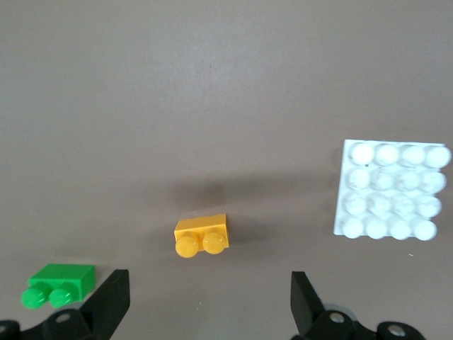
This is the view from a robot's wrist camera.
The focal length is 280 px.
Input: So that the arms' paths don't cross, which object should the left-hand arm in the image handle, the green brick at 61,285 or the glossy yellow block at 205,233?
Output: the green brick
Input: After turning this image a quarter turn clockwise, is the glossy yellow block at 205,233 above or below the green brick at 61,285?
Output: below
